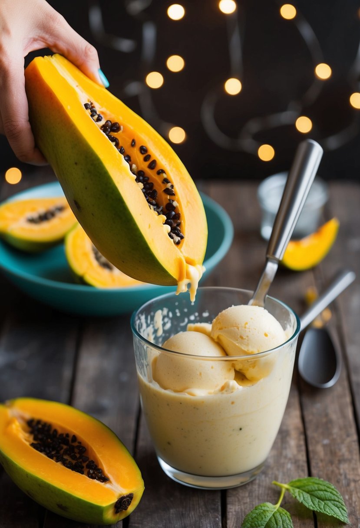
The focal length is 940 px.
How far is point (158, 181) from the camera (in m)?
0.656
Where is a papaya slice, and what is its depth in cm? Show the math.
Pixel: (117, 176)
Opposite edges: (34, 59), (195, 287)
Apparent size = √((195 - 34)² + (287 - 59)²) = 279 px
Actual size ≈ 18.8 cm
Depth = focal length × actual size / apparent size = 940 × 18.8 / 279 = 63.3 cm
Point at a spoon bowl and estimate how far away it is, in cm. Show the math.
Pixel: (319, 359)
Opposite edges: (315, 328), (323, 388)
Apparent size = √((323 - 315)² + (388 - 328)²) = 61 px
Actual size ≈ 5.3 cm
Depth = focal length × actual size / apparent size = 940 × 5.3 / 61 = 81.7 cm
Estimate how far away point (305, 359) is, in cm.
82.1
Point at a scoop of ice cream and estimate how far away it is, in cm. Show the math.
Pixel: (190, 367)
Opposite edges: (153, 363), (232, 365)
Apparent size = √((232 - 153)² + (365 - 363)²) = 79 px
Actual size ≈ 5.5 cm
Depth = focal length × actual size / apparent size = 940 × 5.5 / 79 = 65.4 cm
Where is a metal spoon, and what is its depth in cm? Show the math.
Pixel: (289, 212)
Opposite edges: (257, 305), (313, 141)
Apparent size = √((313 - 257)² + (305 - 141)²) = 173 px
Actual size ≈ 13.3 cm
Depth = focal length × actual size / apparent size = 940 × 13.3 / 173 = 72.3 cm
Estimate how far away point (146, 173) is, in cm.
65.8
